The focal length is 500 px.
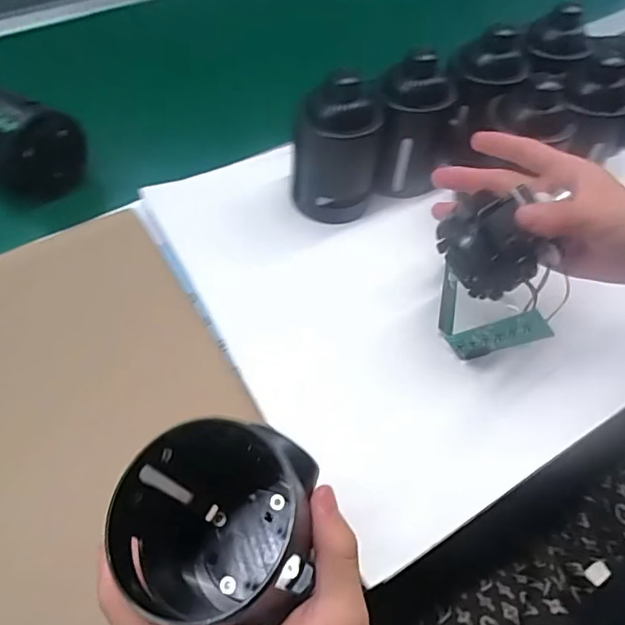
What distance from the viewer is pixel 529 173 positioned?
37.3cm

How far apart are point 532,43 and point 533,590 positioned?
0.497 m

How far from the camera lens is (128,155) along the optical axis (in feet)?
3.325

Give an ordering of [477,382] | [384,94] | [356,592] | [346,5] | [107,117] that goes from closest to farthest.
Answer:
[356,592] → [477,382] → [384,94] → [107,117] → [346,5]

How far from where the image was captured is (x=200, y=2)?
0.858m

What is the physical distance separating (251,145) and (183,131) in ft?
0.595

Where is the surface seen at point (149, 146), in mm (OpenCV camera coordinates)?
(-336, -343, 1034)

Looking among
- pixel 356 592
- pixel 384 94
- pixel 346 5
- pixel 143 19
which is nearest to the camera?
pixel 356 592

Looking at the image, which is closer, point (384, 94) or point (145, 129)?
point (384, 94)

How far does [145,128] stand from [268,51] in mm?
319

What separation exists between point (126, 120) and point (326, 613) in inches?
38.61

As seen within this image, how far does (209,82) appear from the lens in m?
1.012

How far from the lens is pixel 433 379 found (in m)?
0.396

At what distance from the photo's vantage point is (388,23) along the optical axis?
1.178 meters

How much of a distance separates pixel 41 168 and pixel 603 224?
0.458 meters

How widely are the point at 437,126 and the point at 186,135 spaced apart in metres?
0.753

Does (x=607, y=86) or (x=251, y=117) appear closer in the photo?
(x=607, y=86)

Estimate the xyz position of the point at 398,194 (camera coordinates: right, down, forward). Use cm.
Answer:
(8.6, -11.8, 50.3)

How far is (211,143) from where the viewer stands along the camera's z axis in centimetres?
113.3

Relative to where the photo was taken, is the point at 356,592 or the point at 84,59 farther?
the point at 84,59

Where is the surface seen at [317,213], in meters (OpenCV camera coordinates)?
(0.005, -0.096, 0.484)

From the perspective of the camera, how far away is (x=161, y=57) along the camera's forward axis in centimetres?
91.2

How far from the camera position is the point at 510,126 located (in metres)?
0.422
